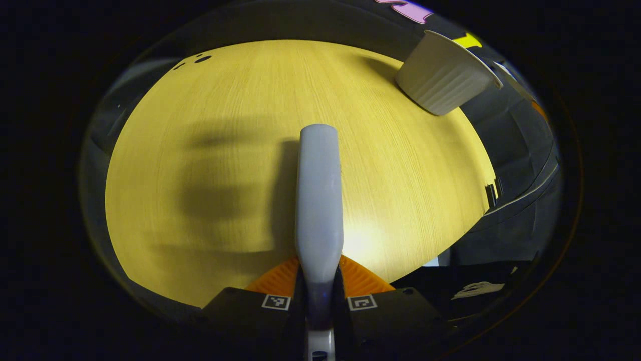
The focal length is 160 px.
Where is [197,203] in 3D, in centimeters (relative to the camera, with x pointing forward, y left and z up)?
(13.9, 13.6, -2.5)

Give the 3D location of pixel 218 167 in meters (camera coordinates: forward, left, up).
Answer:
(0.154, 0.115, 0.020)

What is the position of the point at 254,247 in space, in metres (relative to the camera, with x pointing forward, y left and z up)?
(0.143, 0.067, -0.075)

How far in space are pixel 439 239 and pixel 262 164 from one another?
0.291 metres

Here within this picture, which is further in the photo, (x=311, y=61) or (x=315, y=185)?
(x=311, y=61)

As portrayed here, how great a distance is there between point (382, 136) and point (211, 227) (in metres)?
0.259

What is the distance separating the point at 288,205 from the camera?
162 mm

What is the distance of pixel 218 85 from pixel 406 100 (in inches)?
14.69

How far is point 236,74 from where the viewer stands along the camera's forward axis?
0.192 m

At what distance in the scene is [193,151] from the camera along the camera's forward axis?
149 millimetres

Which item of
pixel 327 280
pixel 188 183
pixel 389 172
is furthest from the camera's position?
pixel 389 172

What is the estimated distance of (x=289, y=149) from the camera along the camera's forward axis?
0.582 feet

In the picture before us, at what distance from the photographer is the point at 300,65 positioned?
0.228 m

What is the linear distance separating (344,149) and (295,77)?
0.568 feet

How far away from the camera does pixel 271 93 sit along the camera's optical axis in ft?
0.638

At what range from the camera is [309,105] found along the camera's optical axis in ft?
0.661

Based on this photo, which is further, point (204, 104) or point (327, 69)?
point (327, 69)

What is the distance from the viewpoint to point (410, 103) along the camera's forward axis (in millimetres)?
270

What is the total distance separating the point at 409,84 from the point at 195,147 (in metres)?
0.414

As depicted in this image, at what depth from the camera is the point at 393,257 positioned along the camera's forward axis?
0.561 ft

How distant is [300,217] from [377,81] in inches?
13.55

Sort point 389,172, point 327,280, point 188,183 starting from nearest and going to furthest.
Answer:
point 327,280
point 188,183
point 389,172

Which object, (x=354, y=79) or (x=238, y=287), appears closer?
(x=238, y=287)
